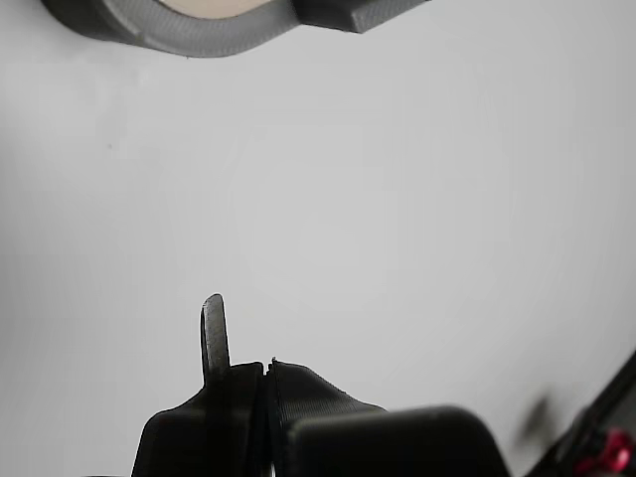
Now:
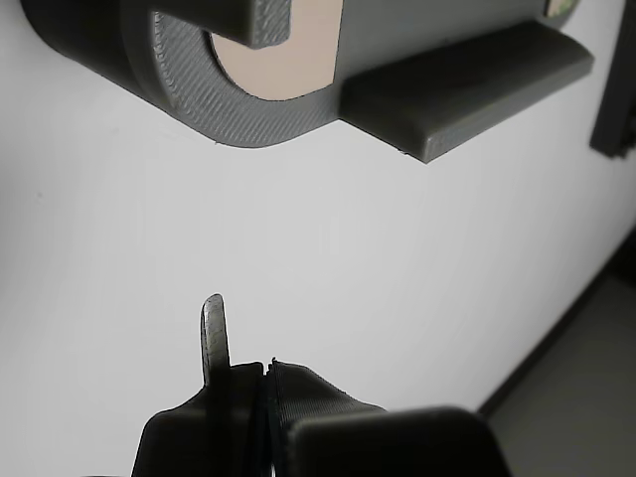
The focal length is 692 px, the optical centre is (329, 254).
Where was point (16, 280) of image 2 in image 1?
[96, 212]
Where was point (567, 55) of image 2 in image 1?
out of view
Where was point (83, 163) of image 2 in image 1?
[134, 110]
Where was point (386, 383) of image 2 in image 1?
[522, 300]
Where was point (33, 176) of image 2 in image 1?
[92, 126]
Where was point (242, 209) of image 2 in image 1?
[298, 131]
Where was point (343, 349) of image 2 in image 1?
[458, 263]
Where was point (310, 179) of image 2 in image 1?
[362, 99]
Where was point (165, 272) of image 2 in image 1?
[237, 194]
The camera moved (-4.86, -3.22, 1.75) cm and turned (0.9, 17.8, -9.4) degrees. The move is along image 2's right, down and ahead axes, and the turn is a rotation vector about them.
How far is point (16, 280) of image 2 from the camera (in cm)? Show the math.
Same point in image 1: (96, 212)
Lens distortion: too large to triangulate
Depth ~ 14.8 cm
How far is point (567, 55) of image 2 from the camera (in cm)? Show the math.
Same point in image 1: out of view, so can't triangulate
Depth ~ 16.9 cm
